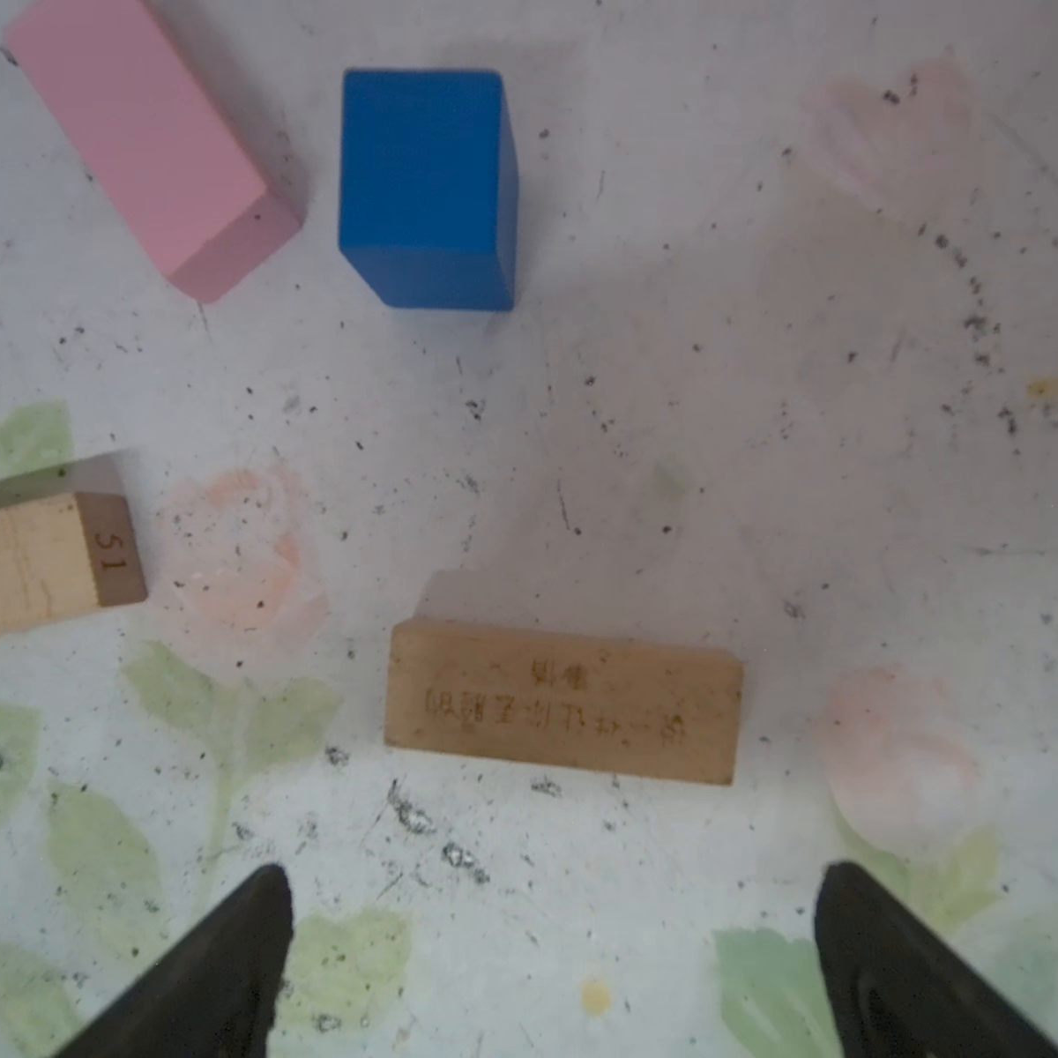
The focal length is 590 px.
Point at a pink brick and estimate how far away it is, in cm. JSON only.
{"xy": [145, 126], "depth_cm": 12.4}
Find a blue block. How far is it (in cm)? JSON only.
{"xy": [428, 211], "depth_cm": 10.7}
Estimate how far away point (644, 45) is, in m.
0.132
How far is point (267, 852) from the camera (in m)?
0.145
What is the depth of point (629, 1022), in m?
0.143
